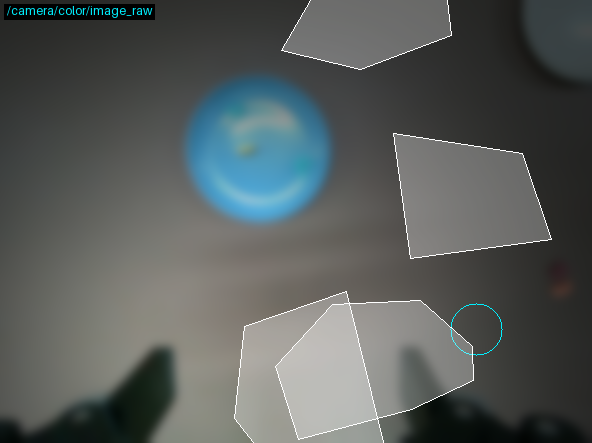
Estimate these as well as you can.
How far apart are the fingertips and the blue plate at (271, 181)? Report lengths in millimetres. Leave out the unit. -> 400
